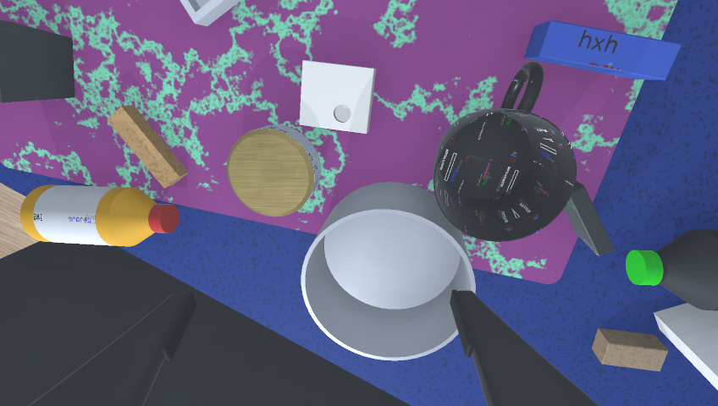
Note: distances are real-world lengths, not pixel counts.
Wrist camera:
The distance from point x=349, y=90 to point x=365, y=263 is 177 mm.
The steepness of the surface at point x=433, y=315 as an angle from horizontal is 90 degrees.
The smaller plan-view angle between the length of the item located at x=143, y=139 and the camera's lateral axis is 55 degrees.
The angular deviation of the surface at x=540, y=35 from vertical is 0 degrees.
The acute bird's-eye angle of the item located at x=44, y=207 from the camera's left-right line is 1 degree.
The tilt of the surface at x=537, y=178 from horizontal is 83 degrees.
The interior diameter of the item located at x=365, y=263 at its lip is 141 mm.
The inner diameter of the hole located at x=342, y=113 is 16 mm.
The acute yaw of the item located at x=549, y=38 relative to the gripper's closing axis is 10 degrees.
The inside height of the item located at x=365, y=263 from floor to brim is 73 mm.
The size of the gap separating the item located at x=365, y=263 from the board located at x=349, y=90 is 52 mm.
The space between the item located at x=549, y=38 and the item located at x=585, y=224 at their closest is 86 mm.
